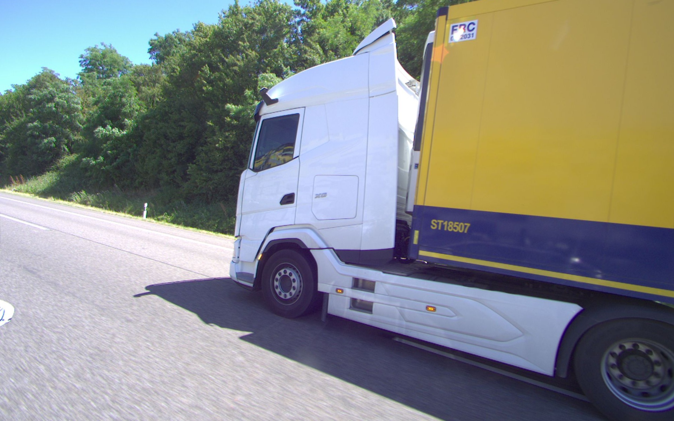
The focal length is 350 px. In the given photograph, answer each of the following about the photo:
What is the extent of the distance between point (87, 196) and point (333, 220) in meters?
32.4

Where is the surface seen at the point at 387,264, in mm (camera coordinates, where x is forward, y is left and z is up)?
(4278, -608, -527)

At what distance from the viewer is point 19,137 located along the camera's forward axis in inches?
1732

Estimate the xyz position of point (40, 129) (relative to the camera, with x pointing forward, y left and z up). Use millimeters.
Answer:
(40457, 34772, 10108)

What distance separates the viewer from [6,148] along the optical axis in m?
47.9

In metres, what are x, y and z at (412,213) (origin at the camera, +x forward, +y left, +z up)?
(4.16, -0.89, 0.07)

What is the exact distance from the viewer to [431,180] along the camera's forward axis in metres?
4.06

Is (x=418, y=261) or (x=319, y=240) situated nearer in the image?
(x=418, y=261)

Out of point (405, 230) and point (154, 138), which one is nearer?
point (405, 230)

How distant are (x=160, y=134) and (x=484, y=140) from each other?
30168 millimetres

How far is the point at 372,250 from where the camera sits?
14.4 feet

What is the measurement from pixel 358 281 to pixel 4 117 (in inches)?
2853

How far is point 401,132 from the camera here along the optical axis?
4275mm

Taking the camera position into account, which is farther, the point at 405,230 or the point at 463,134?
the point at 405,230

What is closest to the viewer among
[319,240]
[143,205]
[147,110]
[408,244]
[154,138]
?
[408,244]

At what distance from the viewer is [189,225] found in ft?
69.9

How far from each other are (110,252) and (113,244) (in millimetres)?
1652

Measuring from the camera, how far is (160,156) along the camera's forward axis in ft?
95.0

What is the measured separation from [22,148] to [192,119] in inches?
1305

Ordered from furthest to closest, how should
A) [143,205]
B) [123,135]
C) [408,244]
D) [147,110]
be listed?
[147,110], [123,135], [143,205], [408,244]

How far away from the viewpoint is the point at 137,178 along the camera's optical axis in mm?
30886

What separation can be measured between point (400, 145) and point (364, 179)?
60 centimetres

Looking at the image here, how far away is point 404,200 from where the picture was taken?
4233mm
